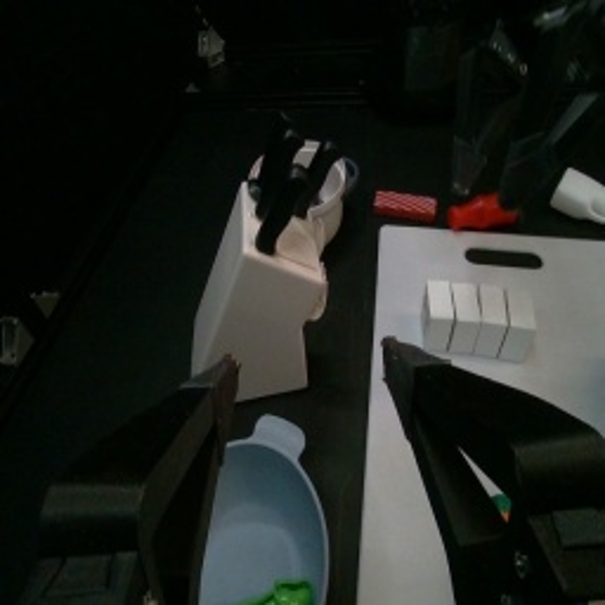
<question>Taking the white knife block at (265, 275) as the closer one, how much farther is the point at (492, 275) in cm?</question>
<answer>Around 13.3 cm</answer>
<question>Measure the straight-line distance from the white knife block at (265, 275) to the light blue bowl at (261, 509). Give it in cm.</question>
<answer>Around 13.9 cm</answer>
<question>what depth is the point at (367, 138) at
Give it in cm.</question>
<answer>Around 58.7 cm</answer>
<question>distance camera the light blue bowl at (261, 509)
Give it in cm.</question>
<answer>Around 29.3 cm</answer>
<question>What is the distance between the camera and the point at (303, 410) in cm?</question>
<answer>Around 35.1 cm</answer>
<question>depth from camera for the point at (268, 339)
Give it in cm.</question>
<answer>Around 31.8 cm</answer>
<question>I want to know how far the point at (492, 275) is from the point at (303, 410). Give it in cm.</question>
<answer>Around 24.3 cm</answer>
